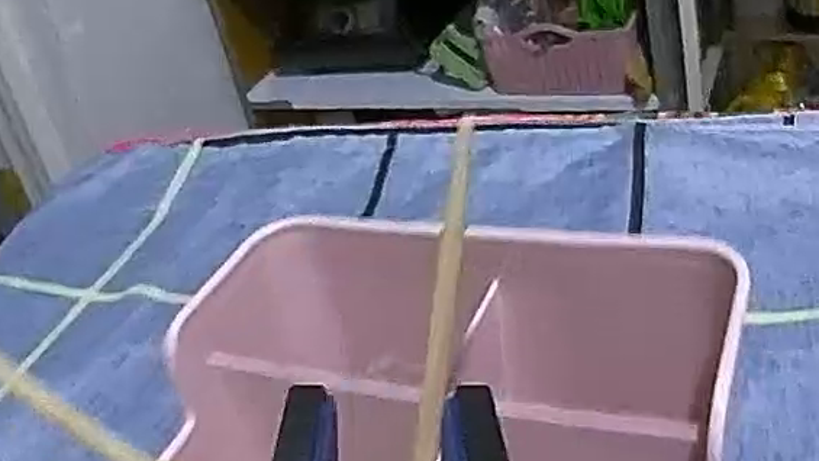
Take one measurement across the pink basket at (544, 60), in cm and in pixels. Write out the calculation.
True span ≈ 21.2 cm
Edge pixels: (487, 67), (635, 55)
Span in the image = sqrt((635 - 487)^2 + (67 - 55)^2) = 148 px
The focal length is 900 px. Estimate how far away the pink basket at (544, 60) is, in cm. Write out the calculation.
Depth = focal length * true span / span in the image = 900 * 21.2 / 148 = 128.9 cm
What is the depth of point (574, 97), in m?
1.222
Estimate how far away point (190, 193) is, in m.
0.599
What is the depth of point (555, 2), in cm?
119.3
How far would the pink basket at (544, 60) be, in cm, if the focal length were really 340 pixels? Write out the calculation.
Depth = focal length * true span / span in the image = 340 * 21.2 / 148 = 48.7 cm
